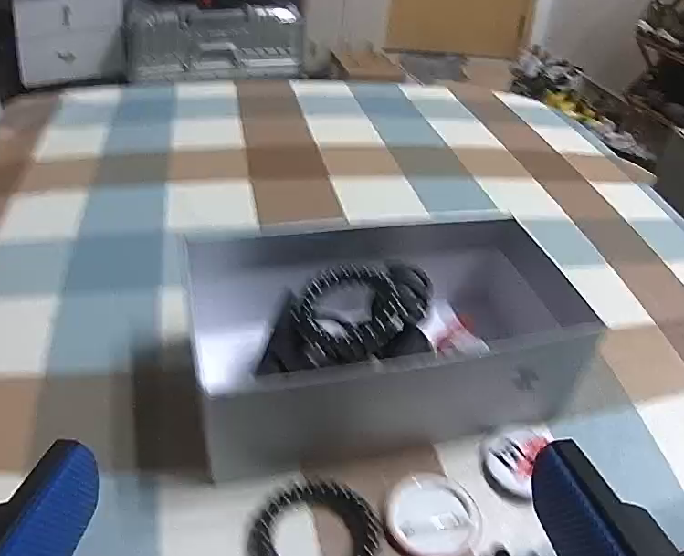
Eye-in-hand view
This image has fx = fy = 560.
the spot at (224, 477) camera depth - 22 cm
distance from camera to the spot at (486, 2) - 224 cm
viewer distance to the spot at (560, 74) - 197 cm
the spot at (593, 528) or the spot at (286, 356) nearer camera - the spot at (593, 528)
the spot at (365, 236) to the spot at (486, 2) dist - 238 cm
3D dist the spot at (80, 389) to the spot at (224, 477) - 9 cm
